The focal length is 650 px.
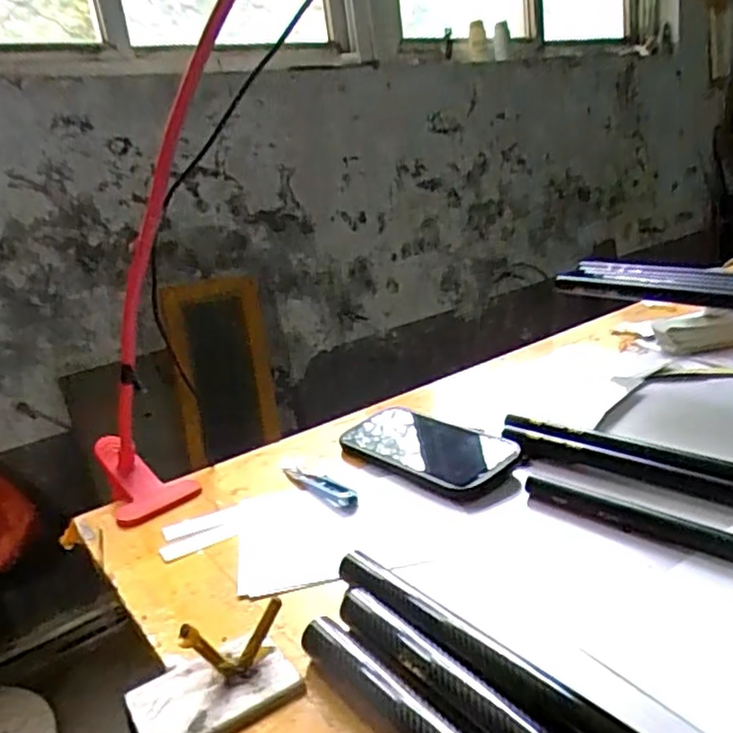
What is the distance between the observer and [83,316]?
1.423m

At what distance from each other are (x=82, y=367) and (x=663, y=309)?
1.173m

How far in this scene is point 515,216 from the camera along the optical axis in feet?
6.825

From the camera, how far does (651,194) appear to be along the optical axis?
7.887ft

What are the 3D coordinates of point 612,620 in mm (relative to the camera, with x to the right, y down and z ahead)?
(153, 158, 405)

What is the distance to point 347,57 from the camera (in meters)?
1.630

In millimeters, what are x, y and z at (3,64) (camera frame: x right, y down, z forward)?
(-754, -627, 1351)

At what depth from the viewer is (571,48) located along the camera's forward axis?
2178 mm

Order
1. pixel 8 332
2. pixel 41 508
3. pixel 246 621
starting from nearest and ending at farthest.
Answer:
pixel 246 621 → pixel 8 332 → pixel 41 508

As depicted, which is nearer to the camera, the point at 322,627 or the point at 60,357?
the point at 322,627

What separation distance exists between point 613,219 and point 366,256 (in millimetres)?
990

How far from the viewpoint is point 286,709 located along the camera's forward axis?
13.02 inches

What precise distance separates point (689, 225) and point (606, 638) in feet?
8.218

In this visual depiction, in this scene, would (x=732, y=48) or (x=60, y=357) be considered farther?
(x=732, y=48)

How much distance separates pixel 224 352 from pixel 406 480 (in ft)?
3.397

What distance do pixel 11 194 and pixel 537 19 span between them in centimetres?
143.9

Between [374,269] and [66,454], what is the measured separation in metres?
0.900

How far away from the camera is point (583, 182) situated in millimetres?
2114

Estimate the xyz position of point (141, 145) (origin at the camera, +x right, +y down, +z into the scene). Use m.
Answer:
(-0.483, -0.474, 1.399)

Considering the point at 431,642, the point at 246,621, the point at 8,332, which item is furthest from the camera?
the point at 8,332

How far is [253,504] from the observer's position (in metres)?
0.533

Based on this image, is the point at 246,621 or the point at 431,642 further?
the point at 246,621

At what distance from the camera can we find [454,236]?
6.379ft
